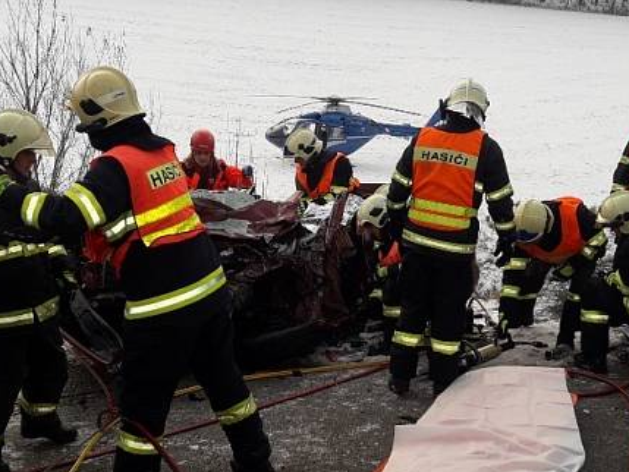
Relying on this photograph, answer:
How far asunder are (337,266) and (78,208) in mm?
3070

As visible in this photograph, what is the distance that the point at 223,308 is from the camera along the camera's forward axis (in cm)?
391

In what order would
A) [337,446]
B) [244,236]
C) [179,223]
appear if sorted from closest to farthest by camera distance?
[179,223], [337,446], [244,236]

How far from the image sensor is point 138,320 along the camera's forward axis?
3.69 m

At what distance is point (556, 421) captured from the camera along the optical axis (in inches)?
160

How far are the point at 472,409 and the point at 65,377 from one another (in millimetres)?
2200

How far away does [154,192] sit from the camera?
365cm

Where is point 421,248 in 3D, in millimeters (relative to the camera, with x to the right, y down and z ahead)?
(667, 79, 5261)

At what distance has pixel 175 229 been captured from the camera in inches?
146

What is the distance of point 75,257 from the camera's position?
579cm

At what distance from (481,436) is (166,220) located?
5.70 ft

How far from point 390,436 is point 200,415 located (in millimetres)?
1225

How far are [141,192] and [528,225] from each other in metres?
3.12

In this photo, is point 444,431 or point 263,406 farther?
point 263,406

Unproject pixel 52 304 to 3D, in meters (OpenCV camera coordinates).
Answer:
(-1.35, 0.35, 4.39)

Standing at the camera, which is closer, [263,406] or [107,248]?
[107,248]

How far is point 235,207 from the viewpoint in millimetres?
6384

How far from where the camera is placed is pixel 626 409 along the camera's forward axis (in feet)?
16.6

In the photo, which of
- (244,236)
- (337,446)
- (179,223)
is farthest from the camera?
(244,236)

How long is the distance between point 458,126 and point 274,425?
6.97 feet

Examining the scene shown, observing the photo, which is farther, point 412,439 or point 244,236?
point 244,236

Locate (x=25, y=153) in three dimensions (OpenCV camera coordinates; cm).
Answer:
(-144, -41, 430)

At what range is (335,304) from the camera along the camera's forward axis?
631 cm
